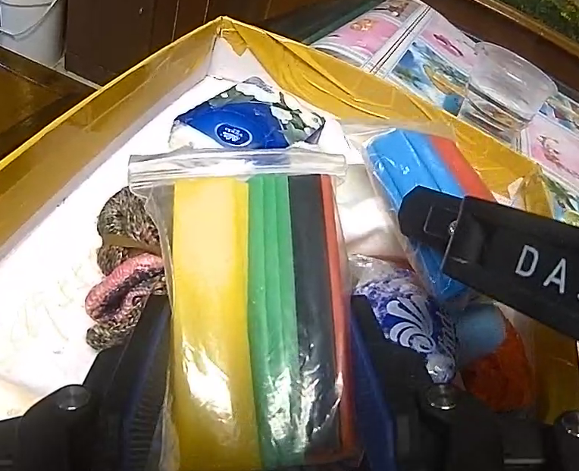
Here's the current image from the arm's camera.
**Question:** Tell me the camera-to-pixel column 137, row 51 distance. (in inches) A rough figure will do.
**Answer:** 59

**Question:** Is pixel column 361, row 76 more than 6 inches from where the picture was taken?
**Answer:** Yep

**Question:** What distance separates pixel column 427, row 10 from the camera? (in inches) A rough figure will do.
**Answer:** 23

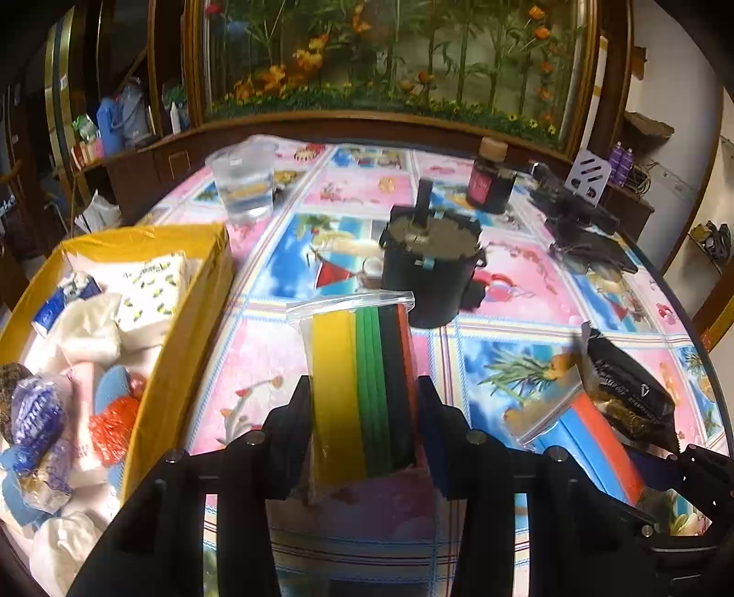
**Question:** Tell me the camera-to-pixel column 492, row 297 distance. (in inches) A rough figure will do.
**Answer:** 9

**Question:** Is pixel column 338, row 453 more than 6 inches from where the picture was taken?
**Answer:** Nope

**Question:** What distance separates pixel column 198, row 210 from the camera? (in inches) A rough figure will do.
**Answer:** 11

